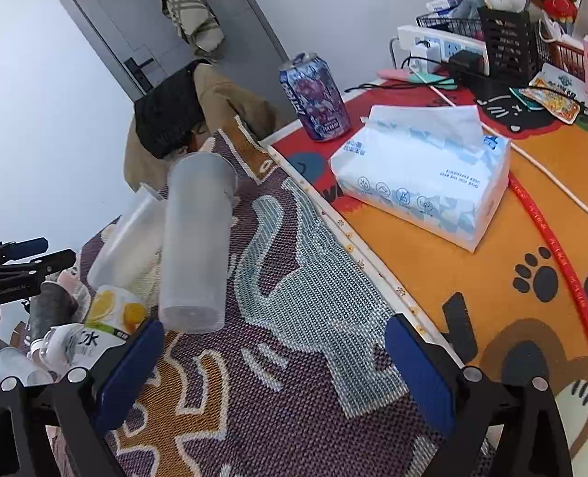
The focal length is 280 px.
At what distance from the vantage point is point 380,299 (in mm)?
179

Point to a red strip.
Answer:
[578,290]

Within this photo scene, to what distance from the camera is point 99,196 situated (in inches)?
55.70

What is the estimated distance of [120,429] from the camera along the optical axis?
0.601 ft

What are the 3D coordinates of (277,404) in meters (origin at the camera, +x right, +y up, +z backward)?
(-0.009, -0.110, -0.162)

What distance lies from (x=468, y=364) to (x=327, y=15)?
1167mm

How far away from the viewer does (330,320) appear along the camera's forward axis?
0.188m

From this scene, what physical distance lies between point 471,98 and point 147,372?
1.450ft

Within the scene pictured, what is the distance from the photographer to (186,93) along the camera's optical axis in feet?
2.258

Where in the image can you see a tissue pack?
[424, 180]

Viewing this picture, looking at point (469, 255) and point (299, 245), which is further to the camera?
point (299, 245)

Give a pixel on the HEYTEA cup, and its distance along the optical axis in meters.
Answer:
[135,239], 0.308 meters

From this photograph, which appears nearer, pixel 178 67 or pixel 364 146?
pixel 364 146

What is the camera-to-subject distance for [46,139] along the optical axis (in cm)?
106.4

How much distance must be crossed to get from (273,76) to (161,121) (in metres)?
0.981

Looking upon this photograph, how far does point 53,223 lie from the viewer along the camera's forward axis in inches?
52.32

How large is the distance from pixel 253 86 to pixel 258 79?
2.04 inches

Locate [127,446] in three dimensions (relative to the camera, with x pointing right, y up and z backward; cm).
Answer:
(-14.6, -19.2, -16.7)

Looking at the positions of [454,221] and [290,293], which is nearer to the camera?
[454,221]

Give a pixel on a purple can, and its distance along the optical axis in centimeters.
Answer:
(314, 96), 30.5 centimeters

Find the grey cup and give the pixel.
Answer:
(198,243)

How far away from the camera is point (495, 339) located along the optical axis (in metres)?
0.134
